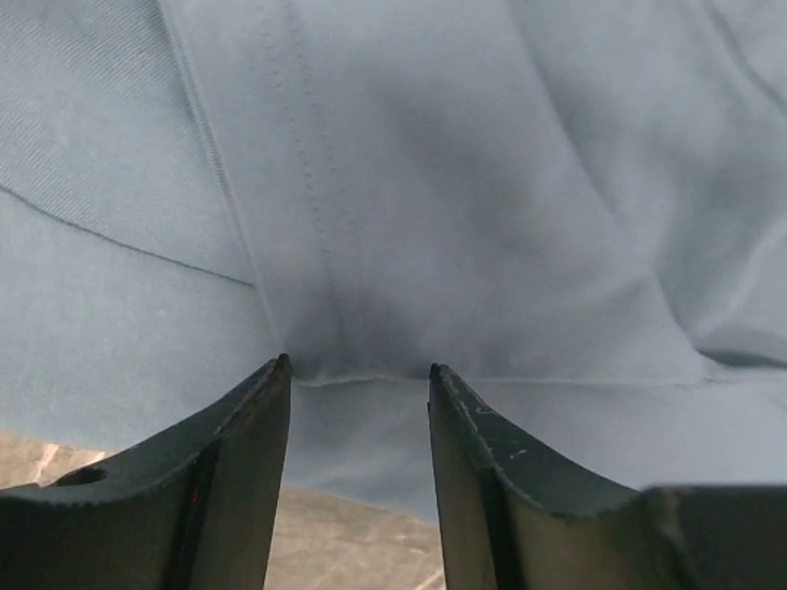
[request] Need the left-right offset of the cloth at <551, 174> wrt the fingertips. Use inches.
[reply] Right 2.0 in
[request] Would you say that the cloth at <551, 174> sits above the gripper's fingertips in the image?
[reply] Yes
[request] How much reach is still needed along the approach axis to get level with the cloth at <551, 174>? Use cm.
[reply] 4.7 cm
